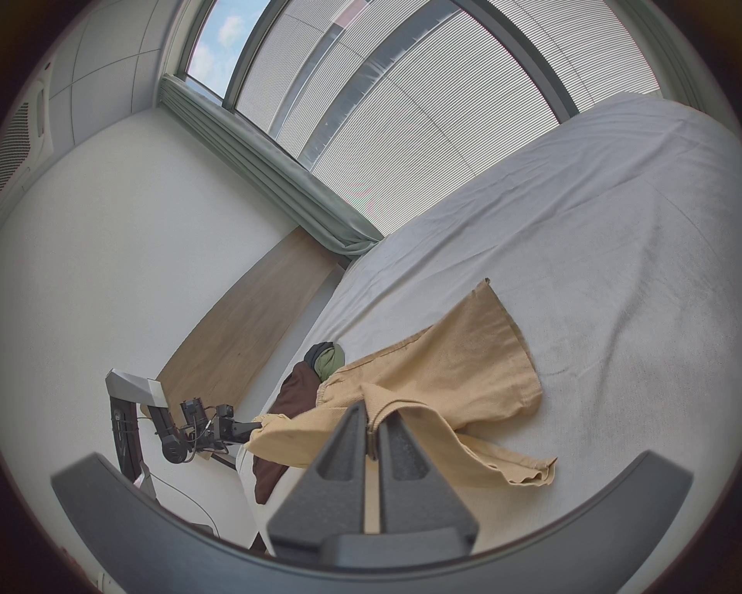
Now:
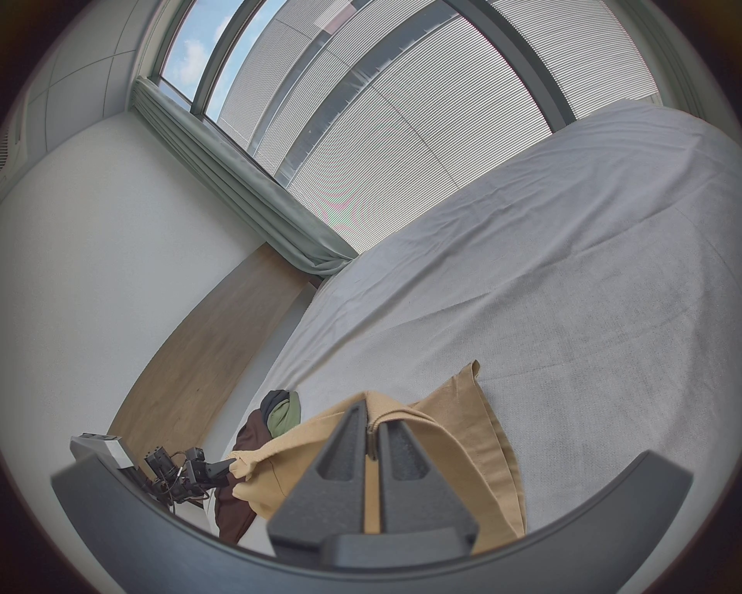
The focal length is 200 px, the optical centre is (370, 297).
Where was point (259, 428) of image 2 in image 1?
[306, 373]
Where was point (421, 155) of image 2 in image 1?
[440, 144]
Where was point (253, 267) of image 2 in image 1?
[289, 247]
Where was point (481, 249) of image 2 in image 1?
[492, 219]
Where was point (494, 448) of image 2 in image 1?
[503, 324]
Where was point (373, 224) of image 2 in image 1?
[398, 208]
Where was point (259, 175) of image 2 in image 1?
[293, 164]
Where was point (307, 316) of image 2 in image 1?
[339, 290]
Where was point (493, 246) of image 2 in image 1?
[501, 216]
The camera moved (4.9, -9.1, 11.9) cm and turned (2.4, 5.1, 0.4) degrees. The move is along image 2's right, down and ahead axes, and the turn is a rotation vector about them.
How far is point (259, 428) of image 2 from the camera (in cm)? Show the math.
Match in image 1: (306, 373)
Lens distortion: too large to triangulate
Depth by eye: about 44.0 cm
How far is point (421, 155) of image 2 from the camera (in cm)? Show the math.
Match in image 1: (440, 144)
Lens distortion: too large to triangulate
Depth by eye: about 80.8 cm
